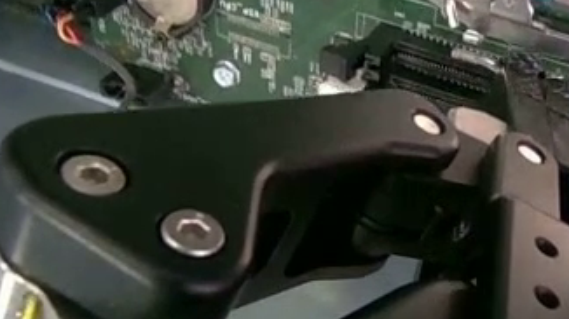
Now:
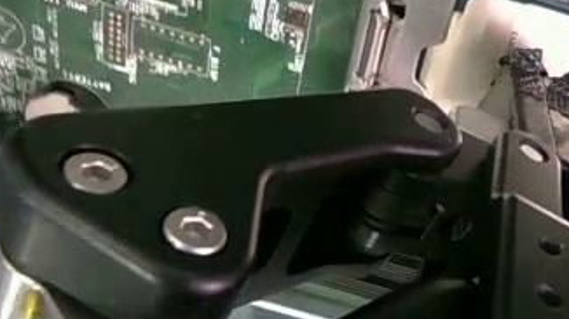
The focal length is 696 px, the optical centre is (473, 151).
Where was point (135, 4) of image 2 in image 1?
out of view
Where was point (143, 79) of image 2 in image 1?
out of view
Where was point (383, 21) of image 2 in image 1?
out of view
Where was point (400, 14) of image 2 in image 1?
out of view
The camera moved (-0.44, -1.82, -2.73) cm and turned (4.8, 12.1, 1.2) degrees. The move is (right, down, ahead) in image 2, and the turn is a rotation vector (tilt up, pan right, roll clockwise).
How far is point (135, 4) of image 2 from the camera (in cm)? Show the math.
In image 1: out of view, so can't triangulate
Depth by eye ~ 16.9 cm
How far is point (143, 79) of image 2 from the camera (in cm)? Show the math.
In image 1: out of view, so can't triangulate
Depth by eye ~ 18.1 cm
